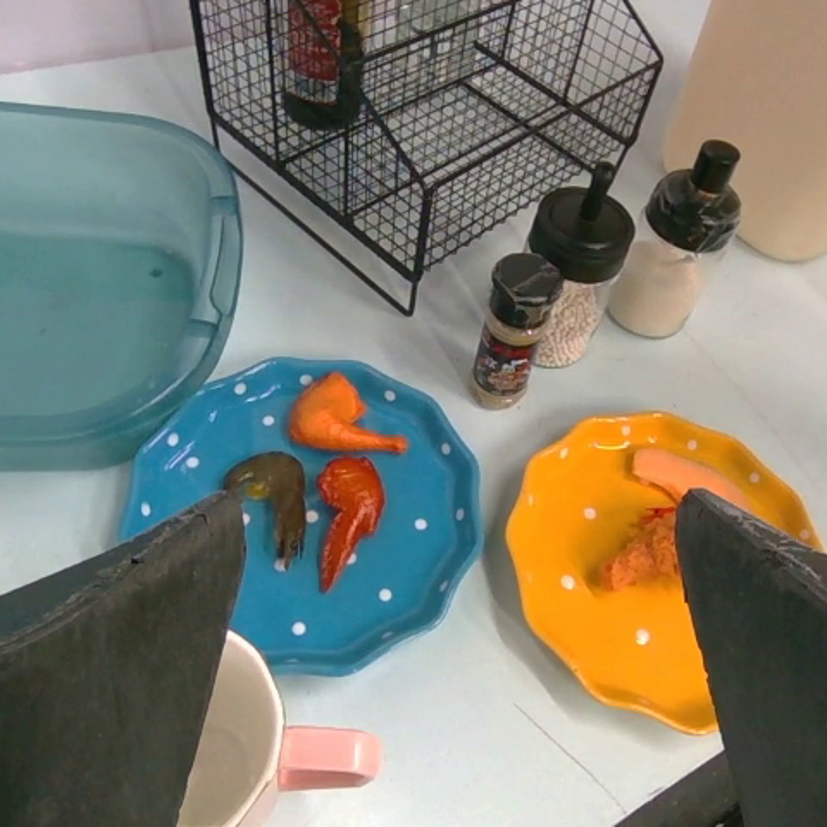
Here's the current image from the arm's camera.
If you were moving the bottle at <691, 211> instead, would you move it left or right, as the camera sees it, to put it dead centre?
[A] right [B] left
B
Which direction, right or left, must x grow across the image so that the pink-handled mug at <261, 758> gets a smaller x than the bottle at <691, 211>?
[A] right [B] left
A
If the pink-handled mug at <261, 758> were slid sideways to the nearer side edge of the photo, which edge would it reach, left or right?
[A] right [B] left
B
If a sensor reports each object's distance from the lens in meters, which reading would be lower, the pink-handled mug at <261, 758> or the bottle at <691, 211>?
[A] the bottle [B] the pink-handled mug
B
